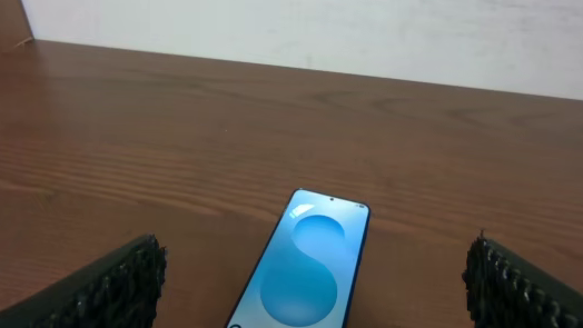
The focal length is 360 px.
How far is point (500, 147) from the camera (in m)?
0.46
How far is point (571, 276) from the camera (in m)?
0.30
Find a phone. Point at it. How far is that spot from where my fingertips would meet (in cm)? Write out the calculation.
Where the fingertips would meet: pixel (314, 256), depth ≈ 9.5 cm
Phone: pixel (297, 292), depth ≈ 25.9 cm
Ahead = object depth - fingertip depth = 25.9 - 9.5 = 16.4 cm
Right of the fingertips ≈ -1.4 cm
Down from the fingertips ≈ 8.5 cm
Distance = sqrt(ahead^2 + right^2 + down^2) = sqrt(16.4^2 + (-1.4)^2 + 8.5^2) = 18.5 cm
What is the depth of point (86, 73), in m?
0.55
